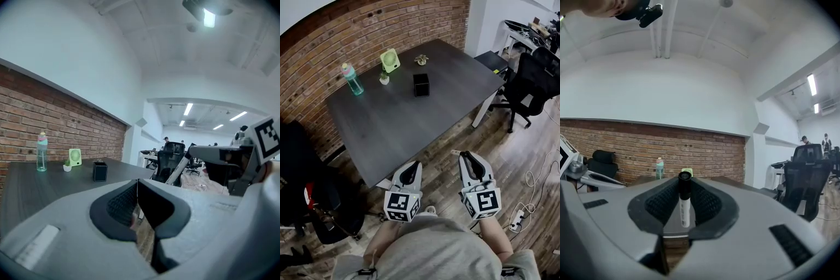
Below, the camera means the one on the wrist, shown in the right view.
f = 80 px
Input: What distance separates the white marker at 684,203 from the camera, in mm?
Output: approx. 107 mm
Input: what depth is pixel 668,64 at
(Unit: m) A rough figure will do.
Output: approx. 1.07 m
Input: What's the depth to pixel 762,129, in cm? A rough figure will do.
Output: approx. 140 cm
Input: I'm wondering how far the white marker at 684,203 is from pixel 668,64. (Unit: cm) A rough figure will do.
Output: approx. 181 cm
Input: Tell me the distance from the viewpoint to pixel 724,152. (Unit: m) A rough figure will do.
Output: approx. 1.33 m
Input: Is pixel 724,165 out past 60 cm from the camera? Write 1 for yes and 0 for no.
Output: 1
